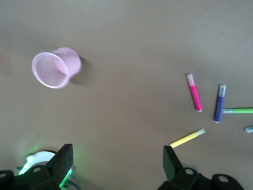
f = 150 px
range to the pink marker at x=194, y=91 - 0.459 meters.
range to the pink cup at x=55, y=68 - 0.456 meters.
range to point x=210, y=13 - 0.372 meters.
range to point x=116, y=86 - 0.478 meters.
